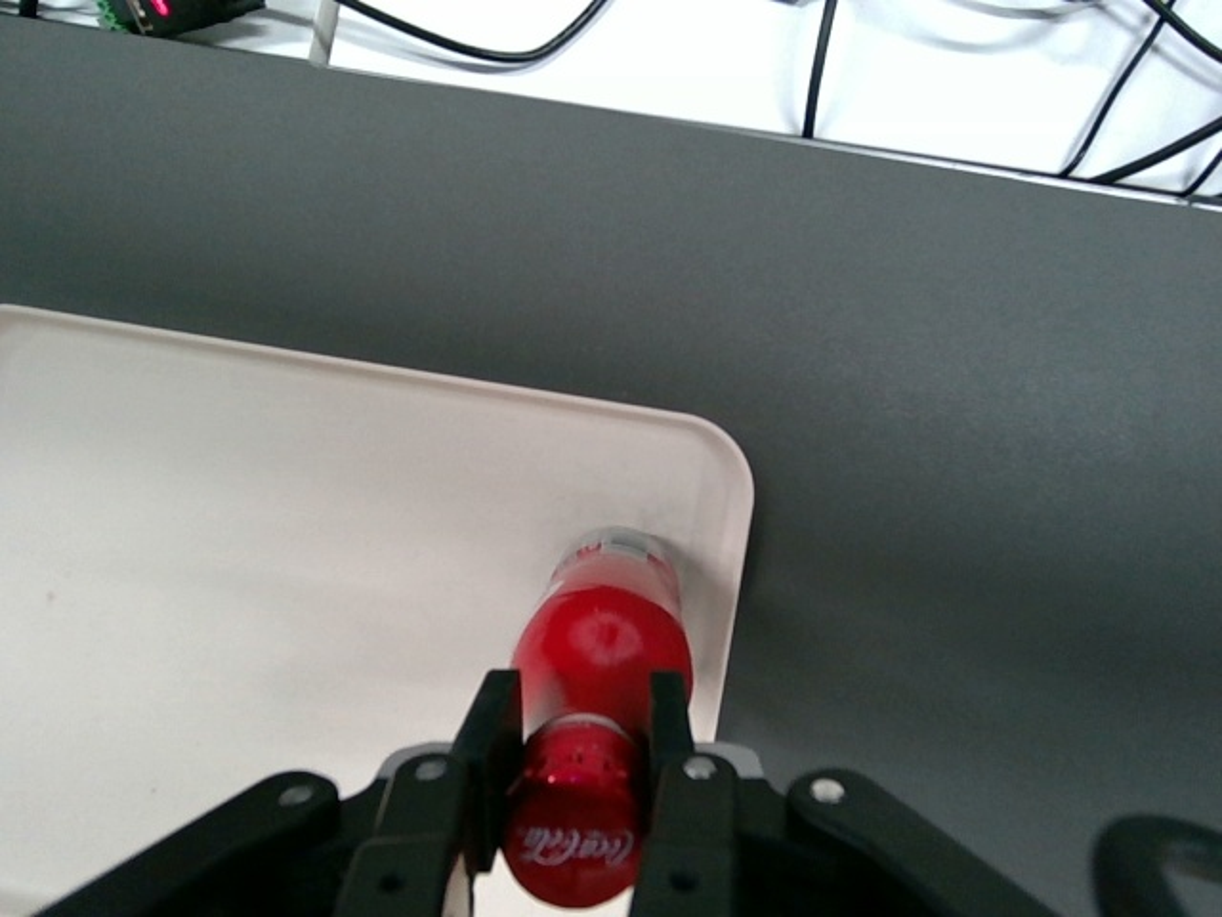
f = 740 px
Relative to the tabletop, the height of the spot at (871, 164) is 0.000 m.
